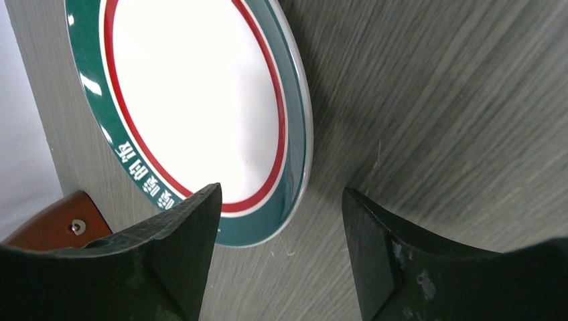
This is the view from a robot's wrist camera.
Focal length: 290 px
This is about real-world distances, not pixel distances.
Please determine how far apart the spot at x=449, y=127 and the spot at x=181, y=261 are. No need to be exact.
Around 11 cm, point to point.
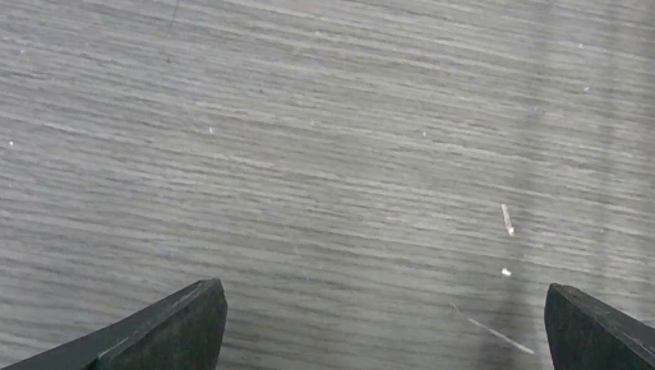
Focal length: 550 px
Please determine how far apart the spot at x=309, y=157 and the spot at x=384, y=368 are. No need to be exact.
Around 7 cm, point to point.
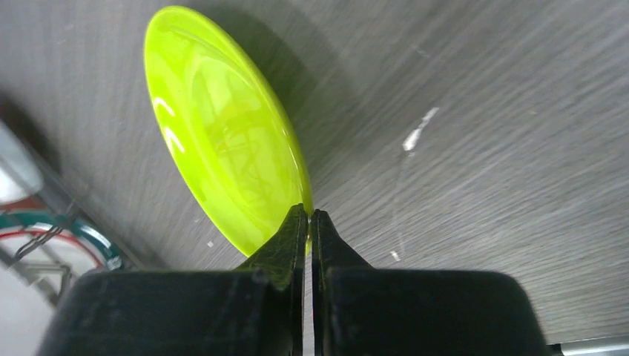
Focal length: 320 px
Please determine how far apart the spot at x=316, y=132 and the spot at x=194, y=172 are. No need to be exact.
Around 10 cm, point to point.
